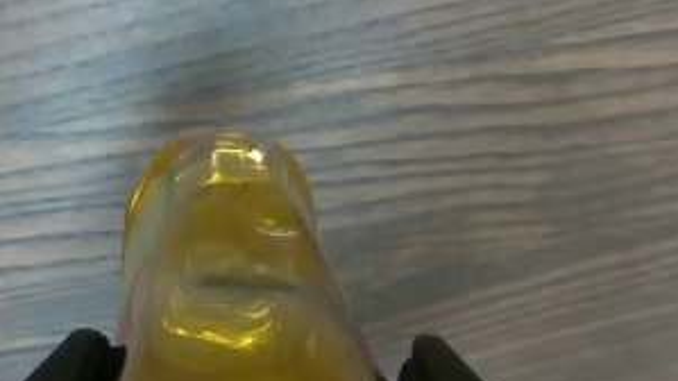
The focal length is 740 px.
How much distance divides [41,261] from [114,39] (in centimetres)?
8.0

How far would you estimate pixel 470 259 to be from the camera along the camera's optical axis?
276 millimetres

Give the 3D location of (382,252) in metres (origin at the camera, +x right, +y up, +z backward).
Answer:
(0.014, -0.021, -0.268)

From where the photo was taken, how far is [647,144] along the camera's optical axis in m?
0.281

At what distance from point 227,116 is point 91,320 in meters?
0.085

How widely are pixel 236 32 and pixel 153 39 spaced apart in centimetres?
2.8

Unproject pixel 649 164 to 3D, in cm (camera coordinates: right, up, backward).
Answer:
(11.2, 1.0, -28.3)

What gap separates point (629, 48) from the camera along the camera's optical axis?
27.3cm

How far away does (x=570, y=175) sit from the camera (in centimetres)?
27.7

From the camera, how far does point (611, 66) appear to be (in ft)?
0.895

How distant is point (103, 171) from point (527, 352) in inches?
6.58

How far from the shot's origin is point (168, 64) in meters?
0.241

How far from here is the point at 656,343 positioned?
0.974 ft

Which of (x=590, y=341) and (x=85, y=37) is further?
(x=590, y=341)

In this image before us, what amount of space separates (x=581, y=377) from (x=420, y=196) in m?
0.094

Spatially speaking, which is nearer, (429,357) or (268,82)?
(429,357)

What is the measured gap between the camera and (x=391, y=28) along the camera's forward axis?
254mm

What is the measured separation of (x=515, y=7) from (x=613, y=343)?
130 mm

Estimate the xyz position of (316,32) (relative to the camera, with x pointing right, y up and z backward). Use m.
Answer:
(-0.008, 0.054, -0.249)

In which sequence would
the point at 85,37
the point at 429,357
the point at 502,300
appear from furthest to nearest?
1. the point at 502,300
2. the point at 85,37
3. the point at 429,357

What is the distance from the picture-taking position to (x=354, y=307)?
270mm

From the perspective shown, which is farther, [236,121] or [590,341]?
[590,341]

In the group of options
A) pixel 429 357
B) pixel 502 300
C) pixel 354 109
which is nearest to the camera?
pixel 429 357
